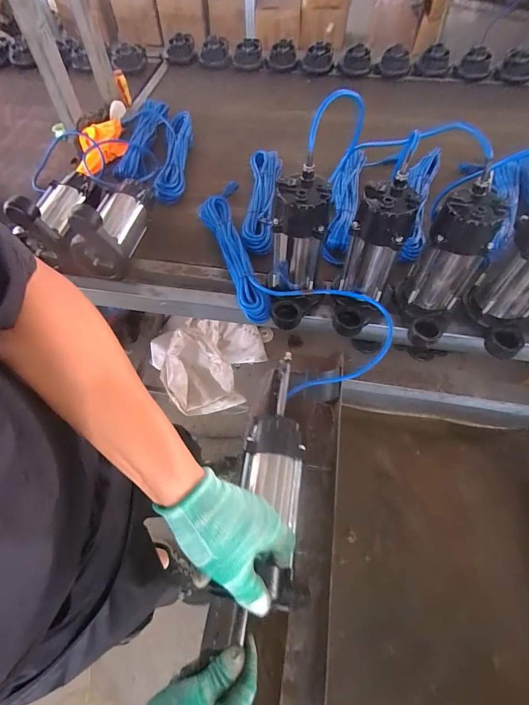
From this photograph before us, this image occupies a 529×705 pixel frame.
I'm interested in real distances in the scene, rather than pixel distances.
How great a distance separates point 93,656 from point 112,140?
1.104m

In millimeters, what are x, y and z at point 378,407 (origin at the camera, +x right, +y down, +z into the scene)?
(232, 113, 718)

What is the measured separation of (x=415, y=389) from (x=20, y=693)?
0.679m

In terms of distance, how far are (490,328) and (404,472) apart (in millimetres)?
313

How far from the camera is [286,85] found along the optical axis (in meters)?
1.262

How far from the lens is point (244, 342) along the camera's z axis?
1479 millimetres

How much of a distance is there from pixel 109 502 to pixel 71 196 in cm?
72.5

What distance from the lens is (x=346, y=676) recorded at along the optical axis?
0.494 metres

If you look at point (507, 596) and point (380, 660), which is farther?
point (507, 596)

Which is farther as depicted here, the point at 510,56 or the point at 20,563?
the point at 510,56

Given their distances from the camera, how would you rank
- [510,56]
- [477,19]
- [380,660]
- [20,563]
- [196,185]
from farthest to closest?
[477,19], [510,56], [196,185], [380,660], [20,563]

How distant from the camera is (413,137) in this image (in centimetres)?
55.0

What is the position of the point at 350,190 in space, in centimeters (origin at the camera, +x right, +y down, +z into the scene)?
(21.0, -39.7, 88.0)

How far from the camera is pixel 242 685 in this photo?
0.348 metres

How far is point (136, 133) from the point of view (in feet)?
3.361

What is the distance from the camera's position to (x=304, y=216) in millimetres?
561

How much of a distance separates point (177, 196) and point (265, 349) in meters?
0.844

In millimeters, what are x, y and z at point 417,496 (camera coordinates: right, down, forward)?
(284, 268, 648)

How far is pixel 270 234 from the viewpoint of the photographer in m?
0.781

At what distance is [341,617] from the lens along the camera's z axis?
21.28 inches

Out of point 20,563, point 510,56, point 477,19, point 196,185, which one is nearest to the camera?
point 20,563

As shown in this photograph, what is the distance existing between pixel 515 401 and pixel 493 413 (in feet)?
0.162

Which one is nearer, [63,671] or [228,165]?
[63,671]
